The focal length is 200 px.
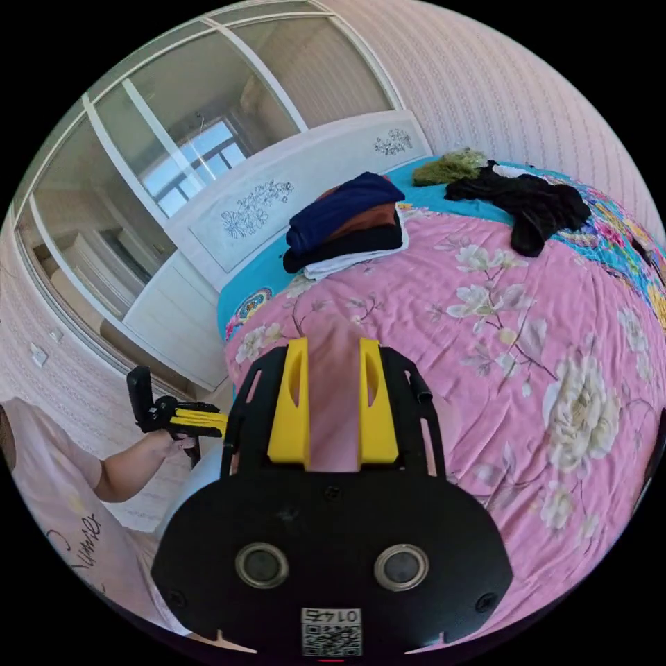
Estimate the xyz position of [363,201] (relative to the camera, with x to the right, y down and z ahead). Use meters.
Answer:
(0.076, -0.315, 0.378)

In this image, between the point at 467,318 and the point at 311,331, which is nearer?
the point at 467,318

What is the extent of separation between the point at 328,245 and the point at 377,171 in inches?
38.45

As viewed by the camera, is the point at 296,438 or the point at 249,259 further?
the point at 249,259

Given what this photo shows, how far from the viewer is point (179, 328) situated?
98.3cm

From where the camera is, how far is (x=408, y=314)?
1.065 feet

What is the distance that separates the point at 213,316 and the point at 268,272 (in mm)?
573

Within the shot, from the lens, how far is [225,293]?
84.4cm

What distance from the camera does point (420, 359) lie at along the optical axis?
274 millimetres

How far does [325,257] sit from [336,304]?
5.21 inches

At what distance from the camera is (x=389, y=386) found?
8.4 cm

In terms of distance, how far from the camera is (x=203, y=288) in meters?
0.955

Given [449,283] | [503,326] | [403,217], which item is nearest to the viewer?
[503,326]

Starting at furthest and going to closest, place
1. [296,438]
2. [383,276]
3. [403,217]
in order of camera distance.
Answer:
[403,217] > [383,276] > [296,438]

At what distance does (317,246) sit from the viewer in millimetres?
431

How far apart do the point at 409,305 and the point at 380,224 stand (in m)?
0.212

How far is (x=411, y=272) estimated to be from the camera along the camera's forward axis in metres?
0.379

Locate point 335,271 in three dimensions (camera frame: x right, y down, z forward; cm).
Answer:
(1.3, -18.2, 50.5)

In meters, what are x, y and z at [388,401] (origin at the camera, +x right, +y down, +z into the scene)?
(0.024, 0.026, 0.077)

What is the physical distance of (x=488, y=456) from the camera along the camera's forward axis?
0.159m

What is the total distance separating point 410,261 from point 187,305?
3.802 ft

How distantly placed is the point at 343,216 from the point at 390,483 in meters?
0.475

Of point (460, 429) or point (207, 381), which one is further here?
point (207, 381)
